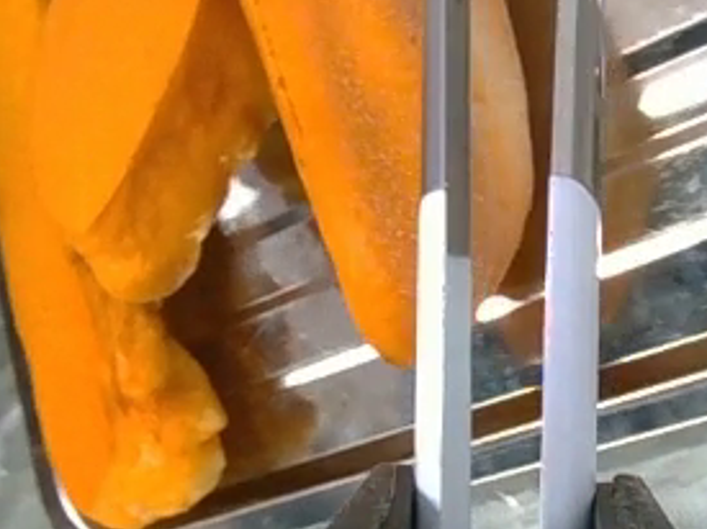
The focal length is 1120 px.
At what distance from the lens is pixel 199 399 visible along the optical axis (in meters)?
0.32

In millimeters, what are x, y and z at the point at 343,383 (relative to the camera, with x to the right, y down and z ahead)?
(-2, 33, 312)

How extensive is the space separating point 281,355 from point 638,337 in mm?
111

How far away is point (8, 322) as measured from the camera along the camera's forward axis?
0.40 m

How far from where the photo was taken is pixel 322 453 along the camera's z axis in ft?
1.03

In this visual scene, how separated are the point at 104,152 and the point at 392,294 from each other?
0.08m

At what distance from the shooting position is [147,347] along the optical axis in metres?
0.32

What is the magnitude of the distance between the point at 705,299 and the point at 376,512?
147 mm

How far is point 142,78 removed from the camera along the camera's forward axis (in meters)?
0.28

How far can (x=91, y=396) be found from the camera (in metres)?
0.32

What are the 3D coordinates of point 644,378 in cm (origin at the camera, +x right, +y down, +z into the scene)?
(6.8, 2.7, 25.6)

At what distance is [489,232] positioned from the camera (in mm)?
252

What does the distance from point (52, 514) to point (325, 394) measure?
11.4cm

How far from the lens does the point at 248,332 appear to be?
33.4cm

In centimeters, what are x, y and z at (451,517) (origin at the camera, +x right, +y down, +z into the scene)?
(1.2, 3.0, 13.0)

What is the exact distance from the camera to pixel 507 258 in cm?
25.7
